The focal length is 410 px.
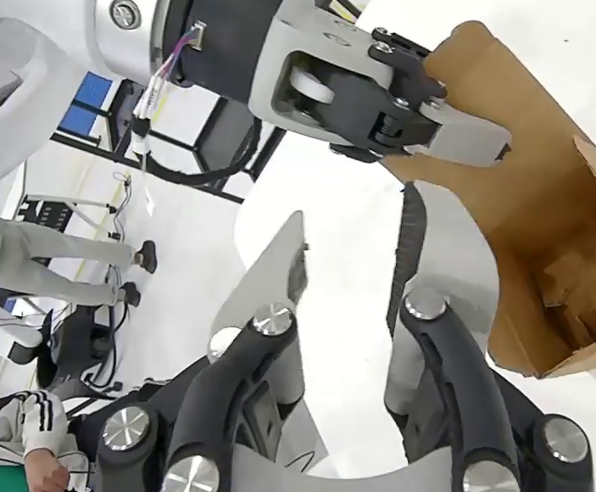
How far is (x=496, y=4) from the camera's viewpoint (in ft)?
1.132

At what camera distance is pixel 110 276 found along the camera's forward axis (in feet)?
9.770

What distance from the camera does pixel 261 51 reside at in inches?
6.00

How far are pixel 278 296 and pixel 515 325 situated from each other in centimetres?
16.1

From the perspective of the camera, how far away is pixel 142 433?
0.077m

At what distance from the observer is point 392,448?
348mm

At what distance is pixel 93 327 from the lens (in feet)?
8.566

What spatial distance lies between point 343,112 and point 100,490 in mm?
132

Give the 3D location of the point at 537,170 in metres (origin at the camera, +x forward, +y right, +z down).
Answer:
(0.202, 0.127, -0.039)

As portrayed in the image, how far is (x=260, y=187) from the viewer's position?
0.613 meters

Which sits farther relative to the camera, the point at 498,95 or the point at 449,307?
the point at 498,95

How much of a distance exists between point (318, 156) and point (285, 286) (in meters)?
0.445

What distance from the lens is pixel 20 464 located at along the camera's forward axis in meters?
1.196

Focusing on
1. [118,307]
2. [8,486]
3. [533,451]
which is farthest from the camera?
[118,307]

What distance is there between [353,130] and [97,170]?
4005 millimetres

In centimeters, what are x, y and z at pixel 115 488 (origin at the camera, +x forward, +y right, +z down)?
(7.2, -2.9, 3.8)

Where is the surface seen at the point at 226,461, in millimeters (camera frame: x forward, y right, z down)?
(66, -11, 32)

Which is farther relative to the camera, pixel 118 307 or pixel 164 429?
pixel 118 307

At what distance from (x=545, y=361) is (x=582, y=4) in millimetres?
284

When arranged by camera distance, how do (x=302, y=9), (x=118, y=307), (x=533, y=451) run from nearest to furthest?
(x=533, y=451) < (x=302, y=9) < (x=118, y=307)

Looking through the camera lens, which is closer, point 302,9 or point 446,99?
point 302,9

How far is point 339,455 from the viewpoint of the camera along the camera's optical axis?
15.23 inches

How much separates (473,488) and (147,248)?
2.828 metres
